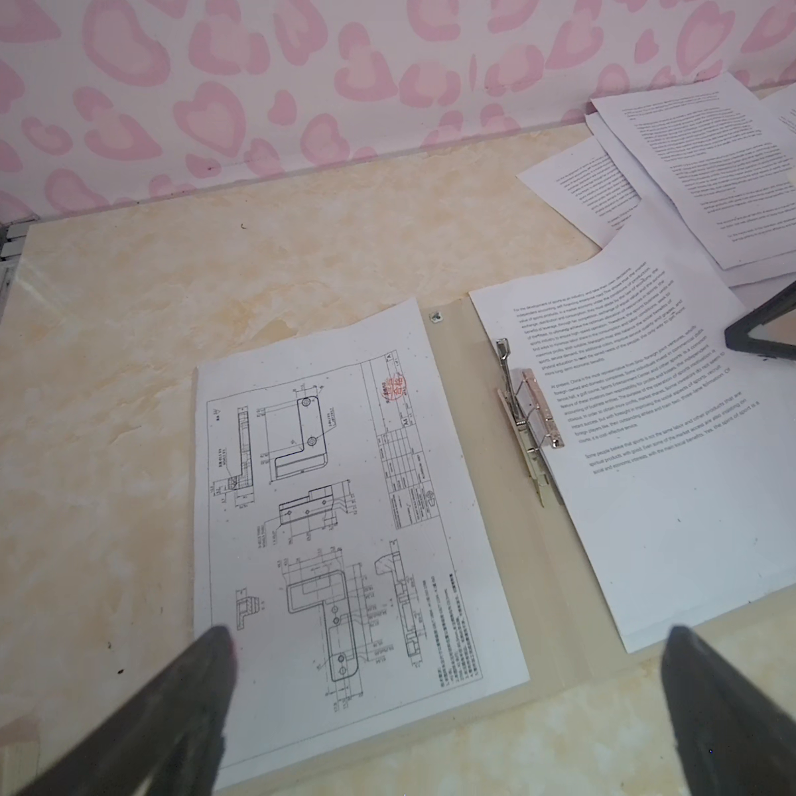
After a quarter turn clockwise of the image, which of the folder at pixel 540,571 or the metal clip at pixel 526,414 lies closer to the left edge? The folder
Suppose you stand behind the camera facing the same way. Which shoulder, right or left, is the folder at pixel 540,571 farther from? Left
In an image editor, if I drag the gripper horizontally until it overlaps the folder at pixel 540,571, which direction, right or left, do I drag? Right
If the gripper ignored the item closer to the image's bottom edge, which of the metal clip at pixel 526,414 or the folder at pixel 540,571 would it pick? The metal clip
